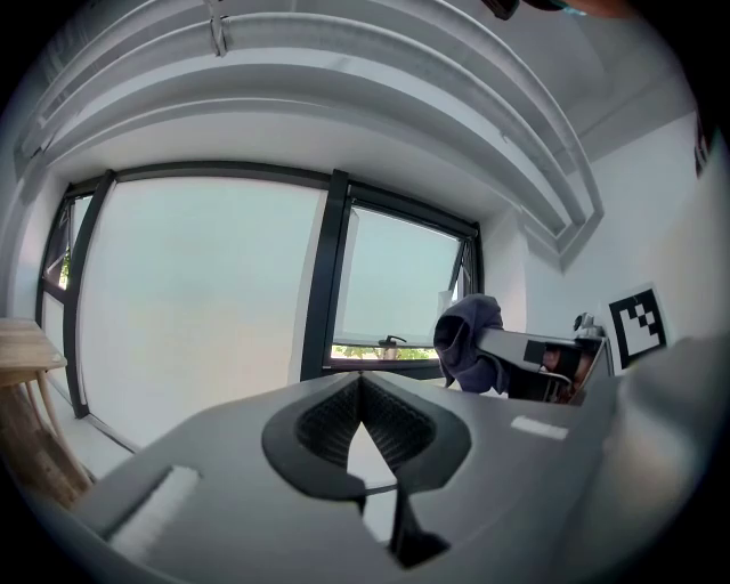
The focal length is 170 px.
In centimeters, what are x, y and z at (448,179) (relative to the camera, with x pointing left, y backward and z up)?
(-39.9, -68.7, 53.0)

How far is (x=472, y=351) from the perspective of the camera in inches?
6.59

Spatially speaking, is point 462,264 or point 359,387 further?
point 462,264

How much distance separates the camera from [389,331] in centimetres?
106.7

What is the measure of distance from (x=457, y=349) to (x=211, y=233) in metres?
1.005

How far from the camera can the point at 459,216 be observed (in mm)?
963

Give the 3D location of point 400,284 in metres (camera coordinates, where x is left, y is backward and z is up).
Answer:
(-0.221, -1.034, 0.038)

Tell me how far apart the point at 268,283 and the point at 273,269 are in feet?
0.215

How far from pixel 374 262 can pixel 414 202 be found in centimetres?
39.8

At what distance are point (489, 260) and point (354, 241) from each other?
82.6 cm

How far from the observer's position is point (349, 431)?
0.294 ft

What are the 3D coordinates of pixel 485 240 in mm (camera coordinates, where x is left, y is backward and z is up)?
(-768, -943, 324)

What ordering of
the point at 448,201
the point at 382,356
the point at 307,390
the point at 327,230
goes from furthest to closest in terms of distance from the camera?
the point at 382,356 > the point at 448,201 > the point at 327,230 > the point at 307,390

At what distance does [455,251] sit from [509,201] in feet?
1.550

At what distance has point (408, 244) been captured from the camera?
39.50 inches

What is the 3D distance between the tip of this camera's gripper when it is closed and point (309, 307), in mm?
539

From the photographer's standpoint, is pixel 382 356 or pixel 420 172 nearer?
pixel 420 172

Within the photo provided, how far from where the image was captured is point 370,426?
94 millimetres

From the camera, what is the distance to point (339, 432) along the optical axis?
0.080 m

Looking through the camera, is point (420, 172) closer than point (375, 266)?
Yes

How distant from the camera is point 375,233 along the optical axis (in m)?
0.938

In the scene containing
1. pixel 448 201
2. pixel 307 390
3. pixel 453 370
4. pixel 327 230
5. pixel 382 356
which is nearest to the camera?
pixel 307 390

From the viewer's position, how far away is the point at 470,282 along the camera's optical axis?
0.992m

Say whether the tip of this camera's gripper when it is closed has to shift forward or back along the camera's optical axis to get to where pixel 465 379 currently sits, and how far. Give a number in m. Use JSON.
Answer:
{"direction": "forward", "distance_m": 0.049}

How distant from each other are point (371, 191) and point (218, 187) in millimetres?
774

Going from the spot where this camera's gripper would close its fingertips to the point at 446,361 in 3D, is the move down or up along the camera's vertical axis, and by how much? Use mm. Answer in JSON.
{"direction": "down", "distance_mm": 25}

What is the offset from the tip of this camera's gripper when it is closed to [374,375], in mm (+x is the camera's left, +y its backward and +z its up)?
(2, 11, 1)
